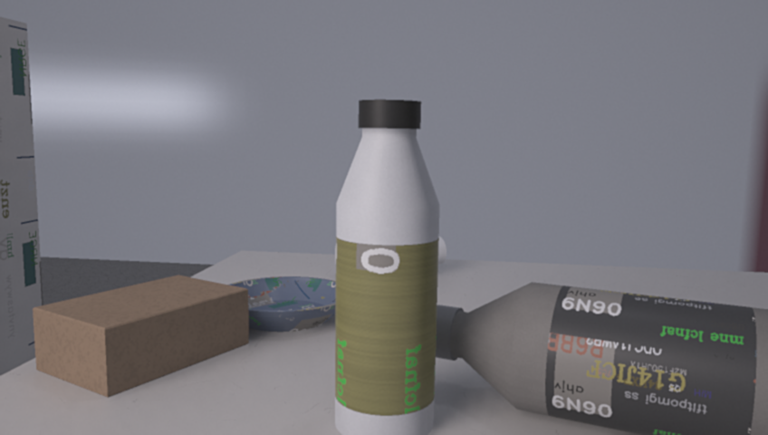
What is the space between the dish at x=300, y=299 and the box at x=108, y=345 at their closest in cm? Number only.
0.6
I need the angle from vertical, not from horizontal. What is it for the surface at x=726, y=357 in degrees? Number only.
33
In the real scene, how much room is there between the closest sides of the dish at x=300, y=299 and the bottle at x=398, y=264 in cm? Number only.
11.2
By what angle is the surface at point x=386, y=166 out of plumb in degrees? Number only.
21
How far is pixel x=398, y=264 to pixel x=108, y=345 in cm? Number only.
17.3
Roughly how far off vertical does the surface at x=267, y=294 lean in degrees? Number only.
45
